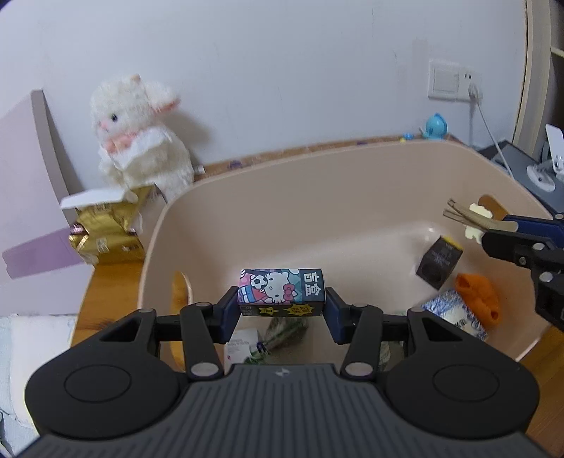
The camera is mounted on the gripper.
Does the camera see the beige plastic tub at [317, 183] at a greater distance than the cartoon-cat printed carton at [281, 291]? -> yes
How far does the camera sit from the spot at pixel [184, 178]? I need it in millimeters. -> The camera is 405 mm from the spot at pixel [184, 178].
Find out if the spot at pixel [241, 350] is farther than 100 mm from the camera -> yes
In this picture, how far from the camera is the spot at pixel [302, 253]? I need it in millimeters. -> About 285 mm from the camera.
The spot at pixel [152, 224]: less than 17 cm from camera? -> no
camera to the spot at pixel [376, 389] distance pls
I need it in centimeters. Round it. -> About 5 cm.
